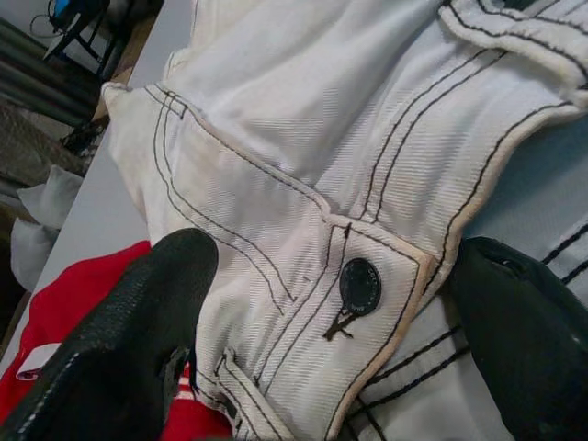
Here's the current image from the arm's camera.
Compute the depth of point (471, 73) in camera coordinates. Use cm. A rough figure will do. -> 9 cm
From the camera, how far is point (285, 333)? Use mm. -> 111 mm
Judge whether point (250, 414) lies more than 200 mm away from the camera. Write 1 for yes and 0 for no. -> 0
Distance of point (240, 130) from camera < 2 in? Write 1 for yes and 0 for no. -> 0
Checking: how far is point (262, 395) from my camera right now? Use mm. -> 107 mm
